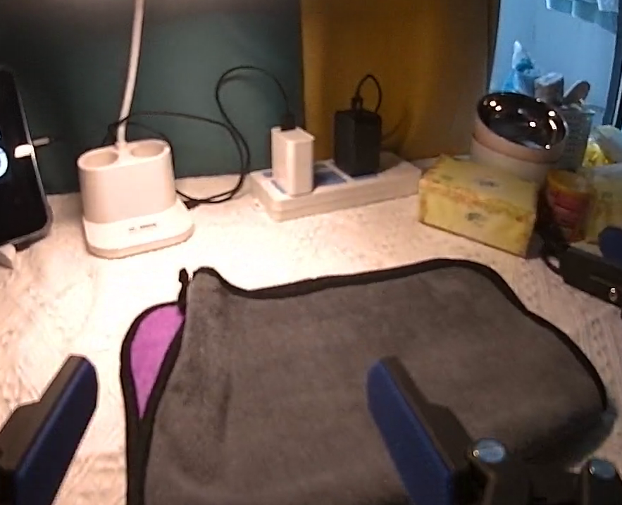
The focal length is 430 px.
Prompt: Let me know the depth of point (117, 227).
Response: ~37.3 centimetres

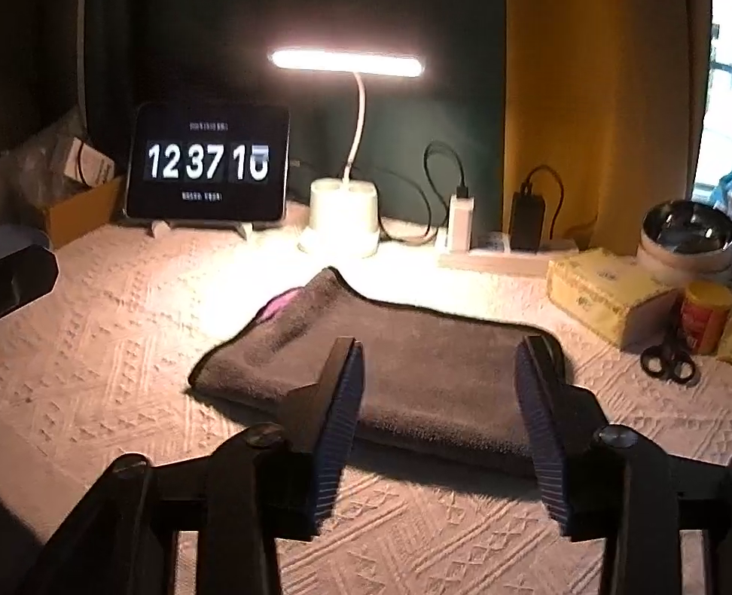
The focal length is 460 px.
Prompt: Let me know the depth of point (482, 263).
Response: ~56.1 centimetres

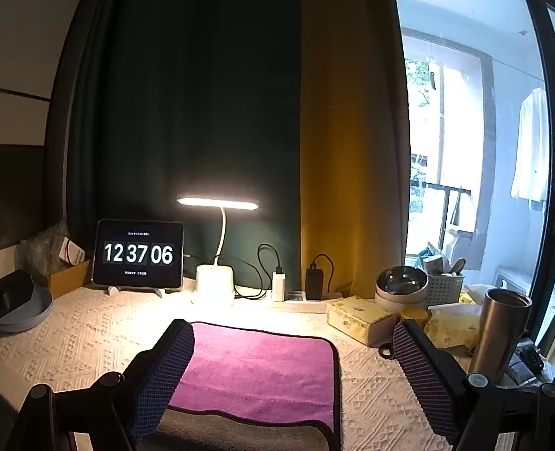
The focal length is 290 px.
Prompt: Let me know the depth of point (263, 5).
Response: ~58.7 centimetres

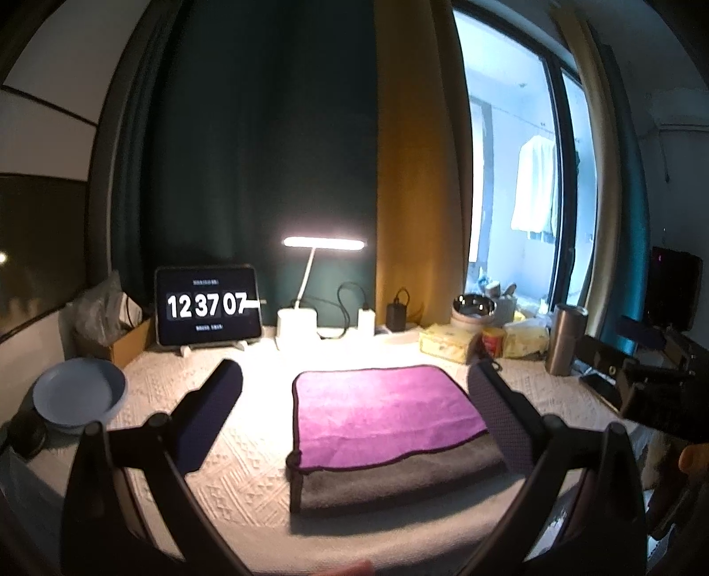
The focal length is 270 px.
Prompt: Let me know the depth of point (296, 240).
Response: ~45.2 centimetres

